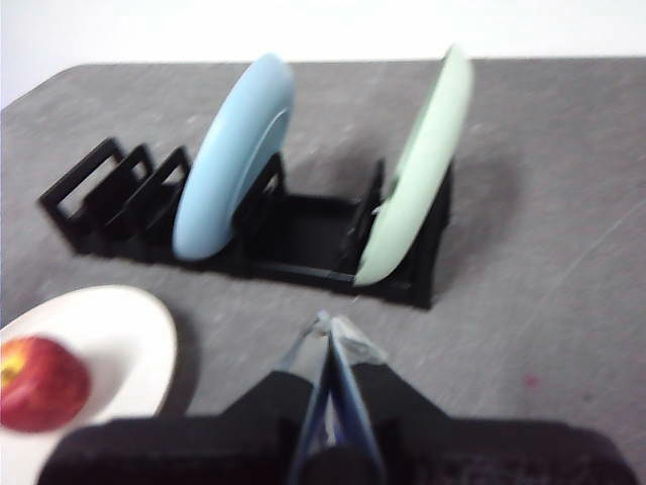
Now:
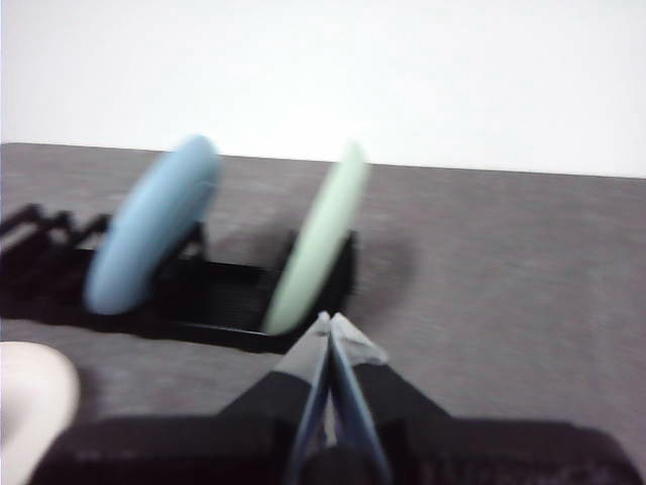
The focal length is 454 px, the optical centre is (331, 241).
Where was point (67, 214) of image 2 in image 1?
[145, 148]
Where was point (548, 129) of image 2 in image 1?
out of view
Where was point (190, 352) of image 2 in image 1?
[279, 294]
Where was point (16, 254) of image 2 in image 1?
[103, 195]
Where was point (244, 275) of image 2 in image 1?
[328, 208]
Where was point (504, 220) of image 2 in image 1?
[633, 126]
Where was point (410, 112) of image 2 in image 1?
out of view
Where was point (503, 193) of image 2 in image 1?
[631, 88]
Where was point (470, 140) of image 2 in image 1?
[591, 21]
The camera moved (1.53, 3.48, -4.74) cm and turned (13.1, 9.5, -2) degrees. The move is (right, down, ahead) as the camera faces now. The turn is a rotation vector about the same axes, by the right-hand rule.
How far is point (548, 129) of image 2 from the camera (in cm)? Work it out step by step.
Same point in image 1: out of view, so can't triangulate
Depth by eye ≈ 73.7 cm
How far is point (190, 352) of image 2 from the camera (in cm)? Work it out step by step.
Same point in image 1: (279, 294)
Lens distortion: small
With the camera's turn undone = (279, 294) rotated by (-13.1, -9.5, 2) degrees = (191, 405)
Parallax in y = 405 − 352 = 53 px
Pixels from centre = 405 − 241 = 164 px
Depth = (focal length × move down − pixels from centre × move ahead) / parallax = (454 × 3.48 − 164 × (-4.74)) / 53 = (1579.92 − (-777.36)) / 53 = 2357.28 / 53 = 44.5 cm
